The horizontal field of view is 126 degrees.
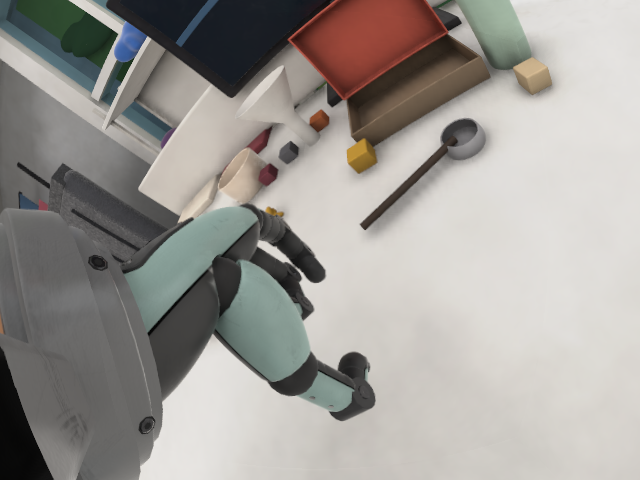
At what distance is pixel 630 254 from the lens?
0.102 metres

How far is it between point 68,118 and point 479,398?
2681mm

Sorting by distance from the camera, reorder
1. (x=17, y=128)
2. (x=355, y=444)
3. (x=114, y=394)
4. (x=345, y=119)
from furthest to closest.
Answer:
(x=17, y=128)
(x=345, y=119)
(x=355, y=444)
(x=114, y=394)

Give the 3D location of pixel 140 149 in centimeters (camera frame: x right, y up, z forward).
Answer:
(-102.6, 51.7, 139.2)

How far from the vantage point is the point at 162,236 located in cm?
7.5

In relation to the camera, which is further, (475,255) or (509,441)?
(475,255)

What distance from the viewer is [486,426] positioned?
124mm

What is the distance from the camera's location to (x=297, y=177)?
0.439m

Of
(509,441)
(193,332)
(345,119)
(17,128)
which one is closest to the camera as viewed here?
(193,332)

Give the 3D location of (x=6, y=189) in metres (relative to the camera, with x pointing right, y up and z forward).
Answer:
(-3.785, 0.610, 1.999)

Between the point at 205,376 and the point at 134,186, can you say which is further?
the point at 134,186

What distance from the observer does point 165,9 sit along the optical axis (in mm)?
368

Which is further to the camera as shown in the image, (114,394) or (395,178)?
(395,178)

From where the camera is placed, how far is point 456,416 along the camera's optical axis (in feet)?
0.460

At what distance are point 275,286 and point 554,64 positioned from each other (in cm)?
33.6

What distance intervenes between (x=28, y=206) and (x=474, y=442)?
333.0 centimetres

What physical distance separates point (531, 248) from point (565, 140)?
10.0 cm

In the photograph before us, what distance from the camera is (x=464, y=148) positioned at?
0.222 m

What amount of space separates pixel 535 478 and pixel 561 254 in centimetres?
13.5

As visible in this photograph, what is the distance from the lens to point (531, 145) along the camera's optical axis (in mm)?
185

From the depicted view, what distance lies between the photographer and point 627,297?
0.096m

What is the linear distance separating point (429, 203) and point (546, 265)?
116mm

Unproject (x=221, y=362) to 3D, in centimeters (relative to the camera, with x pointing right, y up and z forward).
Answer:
(-12.8, -15.9, 34.0)
